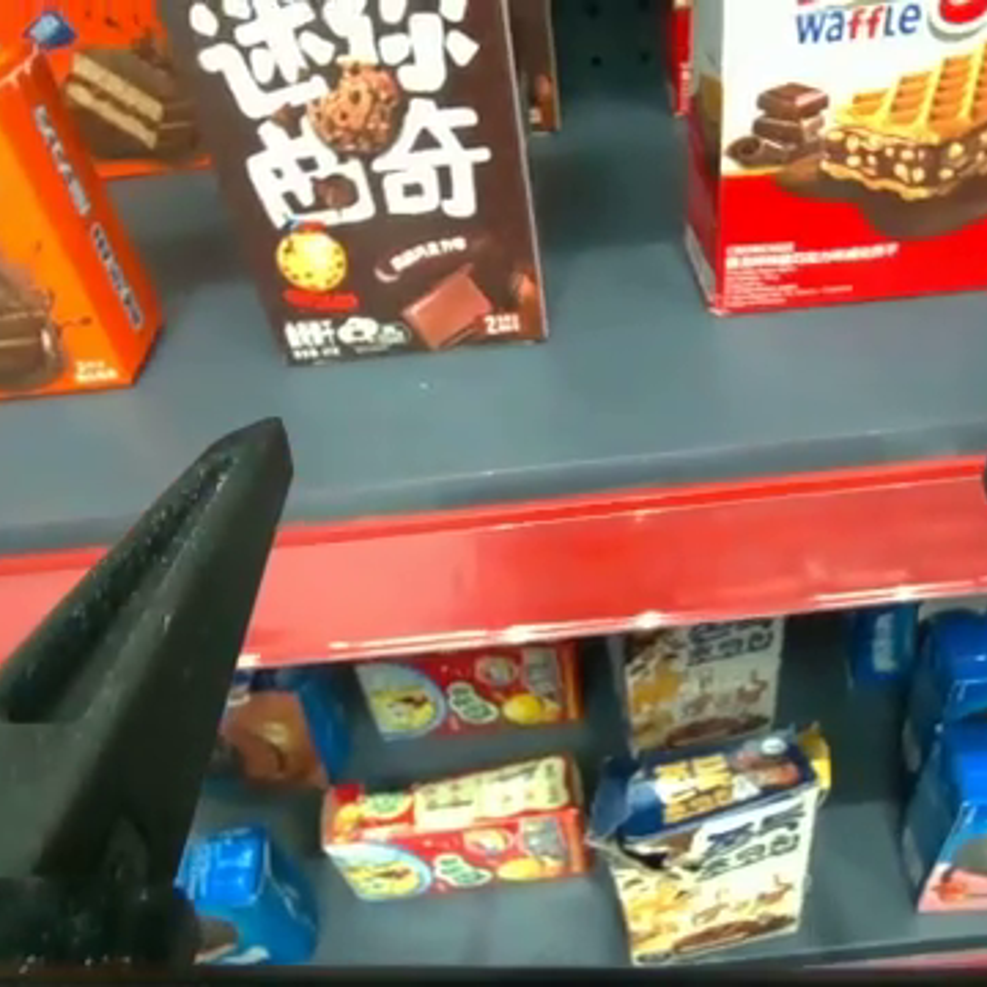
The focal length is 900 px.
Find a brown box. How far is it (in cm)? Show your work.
Position in the image: (363, 132)
Edge pixels: (219, 185), (521, 150)
Apparent span = √((521 − 219)² + (185 − 150)²) = 304 px
Physical span ≈ 8.9 cm
Distance from the camera = focal length × physical span / apparent span = 900 × 8.9 / 304 = 26.3 cm
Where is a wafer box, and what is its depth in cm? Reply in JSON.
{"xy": [870, 105], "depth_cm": 25.7}
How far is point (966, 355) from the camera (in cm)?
28.2
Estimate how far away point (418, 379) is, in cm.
29.5
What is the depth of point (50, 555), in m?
0.260
